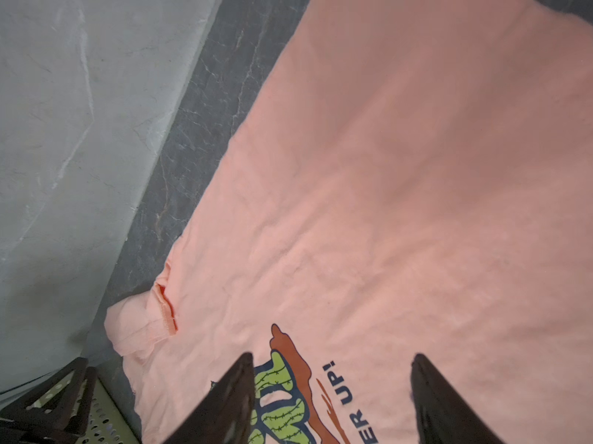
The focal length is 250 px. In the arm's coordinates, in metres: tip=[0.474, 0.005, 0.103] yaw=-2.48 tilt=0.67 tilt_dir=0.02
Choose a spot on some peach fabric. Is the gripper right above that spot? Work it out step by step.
Peach fabric: pixel (454, 199)
Spot straight below the gripper: (399, 292)
Error right in the picture: about 0.032 m
Error up in the picture: about 0.059 m
Picture right, in the arm's axes = (cos(yaw), sin(yaw)) = (cos(-2.48), sin(-2.48)) = (-0.789, -0.614)
Picture up, in the arm's axes = (-sin(yaw), cos(yaw)) = (0.614, -0.789)
Move = error right * picture right + error up * picture up = 0.032 * (-0.789, -0.614) + 0.059 * (0.614, -0.789) = (0.011, -0.066) m
Goal = tip + move = (0.474, 0.005) + (0.011, -0.066) = (0.485, -0.061) m
Distance to move = sqrt(0.011^2 + (-0.066)^2) = 0.067 m
Lined up (within 0.02 m)? 0.067 >= 0.02, so no
